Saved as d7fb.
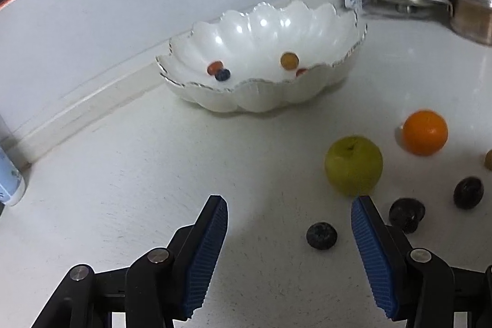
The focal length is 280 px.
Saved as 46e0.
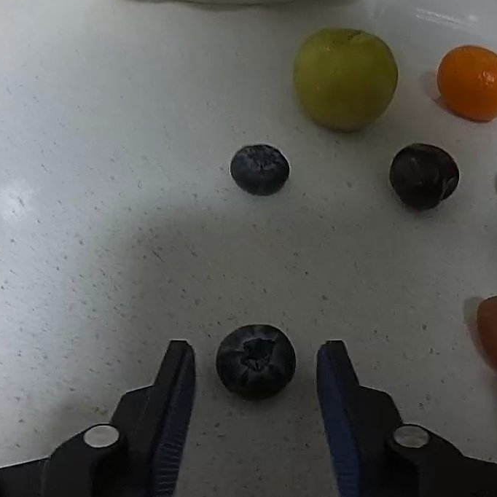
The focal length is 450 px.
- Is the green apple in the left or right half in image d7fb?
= right
